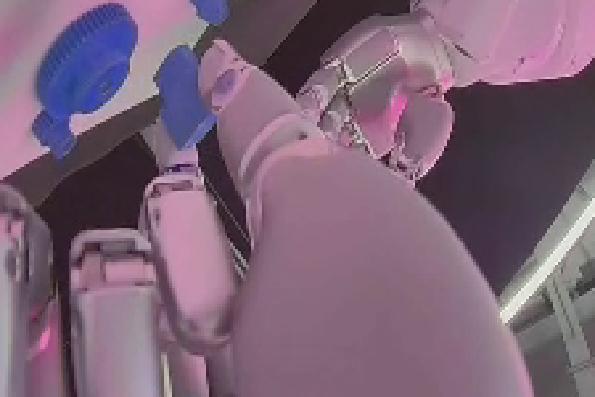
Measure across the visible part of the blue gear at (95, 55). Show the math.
Actual span ≈ 5.8 cm
Edge pixels: (43, 108), (131, 20)
Span in the image = √((131 − 43)² + (108 − 20)²) = 124 px
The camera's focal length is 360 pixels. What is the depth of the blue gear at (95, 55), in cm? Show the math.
Depth = focal length × actual span ÷ span in the image = 360 × 5.8 ÷ 124 = 16.8 cm
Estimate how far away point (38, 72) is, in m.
0.15
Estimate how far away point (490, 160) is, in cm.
111.5
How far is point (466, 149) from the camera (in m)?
1.11
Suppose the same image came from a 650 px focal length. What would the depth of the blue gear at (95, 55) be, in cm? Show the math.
Depth = focal length × actual span ÷ span in the image = 650 × 5.8 ÷ 124 = 30.4 cm
